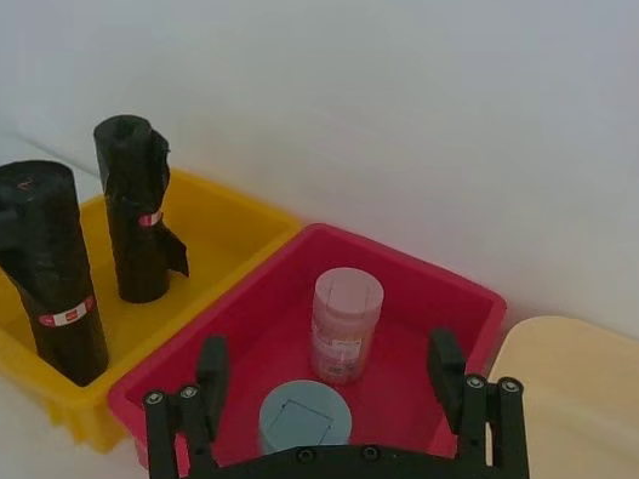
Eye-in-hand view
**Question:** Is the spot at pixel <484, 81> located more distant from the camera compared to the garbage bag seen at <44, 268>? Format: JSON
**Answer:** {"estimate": true}

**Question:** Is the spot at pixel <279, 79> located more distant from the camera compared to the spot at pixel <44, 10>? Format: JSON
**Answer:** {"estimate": false}

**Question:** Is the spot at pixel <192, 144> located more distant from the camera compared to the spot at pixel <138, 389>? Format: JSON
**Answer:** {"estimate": true}

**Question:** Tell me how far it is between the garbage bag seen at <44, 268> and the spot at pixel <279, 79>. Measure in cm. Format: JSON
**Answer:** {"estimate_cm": 24.1}

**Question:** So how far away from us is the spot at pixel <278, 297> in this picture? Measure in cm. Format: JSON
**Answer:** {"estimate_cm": 40.5}

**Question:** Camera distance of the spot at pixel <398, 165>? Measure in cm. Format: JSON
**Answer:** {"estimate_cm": 38.8}

